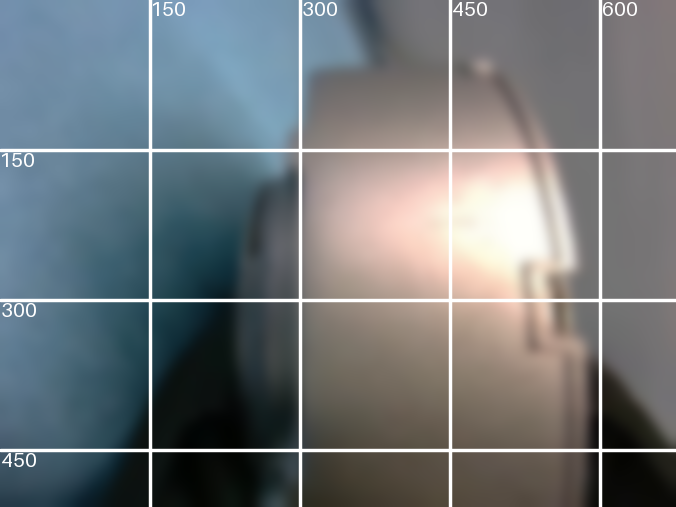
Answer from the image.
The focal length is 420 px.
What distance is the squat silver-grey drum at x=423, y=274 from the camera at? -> 2.2 inches from the camera.
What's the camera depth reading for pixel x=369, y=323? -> 2.2 inches from the camera.
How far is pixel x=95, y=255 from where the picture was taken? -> About 3.1 inches from the camera.
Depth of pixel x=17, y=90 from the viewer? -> 3.0 inches or so.
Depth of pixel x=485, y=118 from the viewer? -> 2.5 inches or so.
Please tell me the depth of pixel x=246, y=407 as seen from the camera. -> Roughly 2.7 inches.
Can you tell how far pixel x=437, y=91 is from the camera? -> 2.7 inches or so.
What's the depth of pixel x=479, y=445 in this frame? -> I'd estimate 2.1 inches.
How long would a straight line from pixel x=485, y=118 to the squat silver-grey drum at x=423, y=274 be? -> About 1.1 inches, straight-line.
